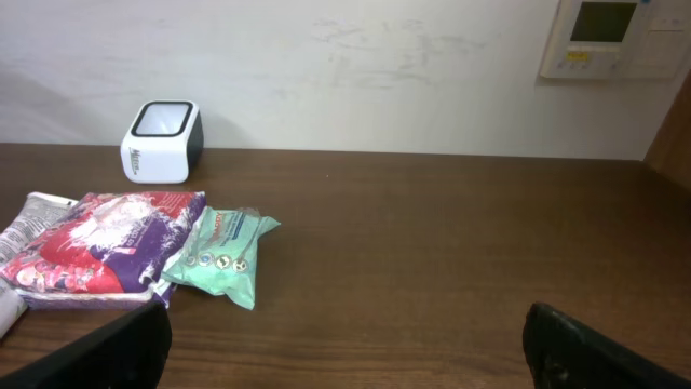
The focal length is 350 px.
Q: Guess how far pixel (75, 117) is from the lens. Answer in cm. Roughly is fine.
A: 60 cm
Q: Can you tell if pixel (373, 29) is more than 20 cm away from the camera?
A: yes
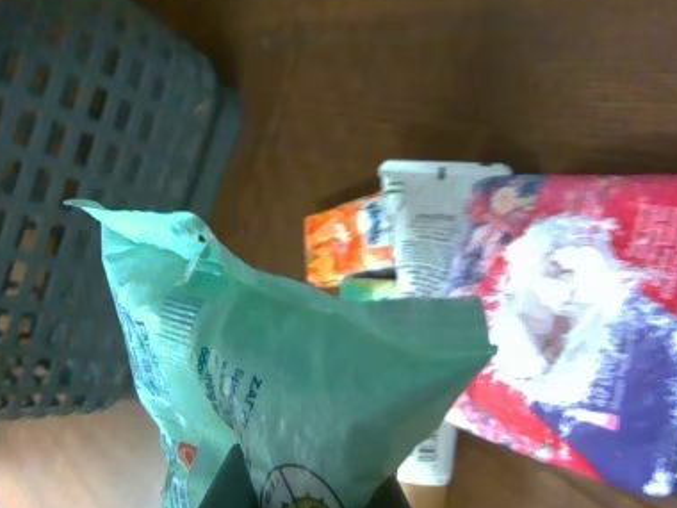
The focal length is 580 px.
Q: Guess how far pixel (301, 49) is from the lens. Answer in cm. Roughly is fine.
A: 52 cm
Q: Can you tell if pixel (259, 131) is more than 20 cm away from the camera?
A: yes
